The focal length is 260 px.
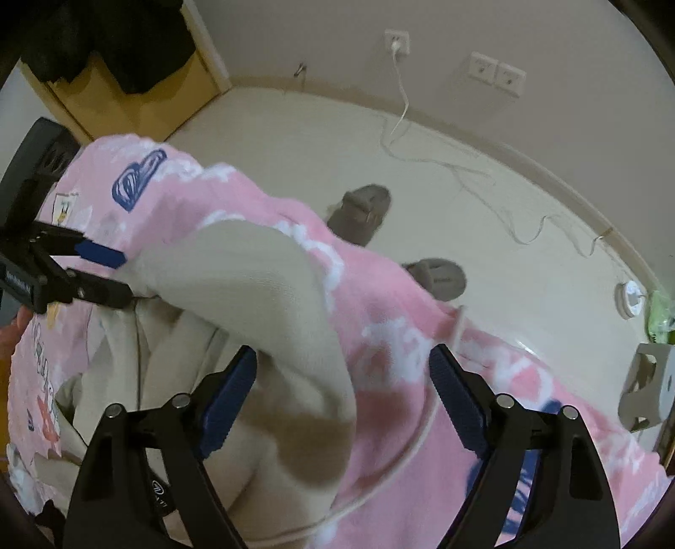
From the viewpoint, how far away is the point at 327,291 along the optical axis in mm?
155

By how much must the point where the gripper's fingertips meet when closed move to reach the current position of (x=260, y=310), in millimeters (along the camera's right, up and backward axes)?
(-36, 23, 18)

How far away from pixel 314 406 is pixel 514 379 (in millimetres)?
115

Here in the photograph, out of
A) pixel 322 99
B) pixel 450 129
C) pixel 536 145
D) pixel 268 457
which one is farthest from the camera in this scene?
pixel 322 99

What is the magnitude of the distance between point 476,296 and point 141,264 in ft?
2.145

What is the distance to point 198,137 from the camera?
3.706ft

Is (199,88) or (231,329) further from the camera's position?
(199,88)

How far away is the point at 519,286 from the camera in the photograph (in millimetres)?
564

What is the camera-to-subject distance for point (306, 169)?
83.6cm

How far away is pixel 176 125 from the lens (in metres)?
1.211

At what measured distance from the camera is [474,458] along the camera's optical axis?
0.349ft

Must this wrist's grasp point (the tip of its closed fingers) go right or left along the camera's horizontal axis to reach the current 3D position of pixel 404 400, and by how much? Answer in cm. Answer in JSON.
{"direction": "right", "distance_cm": 3.5}

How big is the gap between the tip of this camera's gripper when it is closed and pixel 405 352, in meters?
0.037

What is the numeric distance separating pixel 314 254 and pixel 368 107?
3.602ft

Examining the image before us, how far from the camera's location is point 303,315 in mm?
110

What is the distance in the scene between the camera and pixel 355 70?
32.31 inches

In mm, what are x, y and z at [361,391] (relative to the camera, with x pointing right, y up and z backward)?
(13, -64, -136)

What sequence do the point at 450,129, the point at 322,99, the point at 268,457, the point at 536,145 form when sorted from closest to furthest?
the point at 268,457 → the point at 536,145 → the point at 450,129 → the point at 322,99

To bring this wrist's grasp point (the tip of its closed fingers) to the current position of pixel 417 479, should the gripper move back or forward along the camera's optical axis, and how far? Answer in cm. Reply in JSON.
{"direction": "back", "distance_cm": 2.1}

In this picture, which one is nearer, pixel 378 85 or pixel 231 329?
pixel 231 329

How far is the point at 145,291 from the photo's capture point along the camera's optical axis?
14.3 centimetres

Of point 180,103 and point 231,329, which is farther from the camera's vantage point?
point 180,103

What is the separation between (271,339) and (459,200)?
748 millimetres

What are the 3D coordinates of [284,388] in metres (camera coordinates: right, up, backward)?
(-0.027, -0.054, -0.118)

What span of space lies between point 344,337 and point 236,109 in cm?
156.5

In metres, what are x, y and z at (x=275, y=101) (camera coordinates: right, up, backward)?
(-0.337, 0.947, -1.108)

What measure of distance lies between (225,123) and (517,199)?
1405mm
